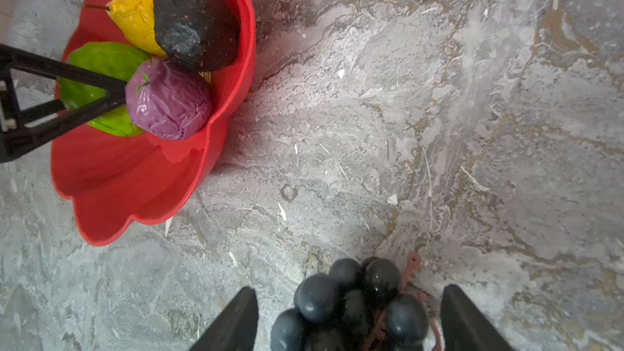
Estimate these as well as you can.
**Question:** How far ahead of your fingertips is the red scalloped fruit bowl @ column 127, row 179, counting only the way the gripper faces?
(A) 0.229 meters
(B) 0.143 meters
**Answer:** (B)

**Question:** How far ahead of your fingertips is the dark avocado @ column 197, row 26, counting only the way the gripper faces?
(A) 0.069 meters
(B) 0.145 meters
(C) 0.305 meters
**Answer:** (B)

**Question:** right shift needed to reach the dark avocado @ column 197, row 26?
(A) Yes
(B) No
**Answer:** (B)

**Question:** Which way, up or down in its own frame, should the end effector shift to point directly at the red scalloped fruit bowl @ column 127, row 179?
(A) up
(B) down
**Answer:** (B)

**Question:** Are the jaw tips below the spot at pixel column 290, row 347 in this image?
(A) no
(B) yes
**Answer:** (A)

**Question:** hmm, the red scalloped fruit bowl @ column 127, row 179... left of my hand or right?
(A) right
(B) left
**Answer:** (B)

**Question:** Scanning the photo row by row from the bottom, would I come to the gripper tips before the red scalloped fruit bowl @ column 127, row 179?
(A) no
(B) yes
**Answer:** (B)

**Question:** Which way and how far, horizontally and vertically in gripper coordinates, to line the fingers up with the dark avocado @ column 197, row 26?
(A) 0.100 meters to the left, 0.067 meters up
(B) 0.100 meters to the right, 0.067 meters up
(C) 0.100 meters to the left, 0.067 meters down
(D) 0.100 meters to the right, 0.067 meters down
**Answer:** (A)

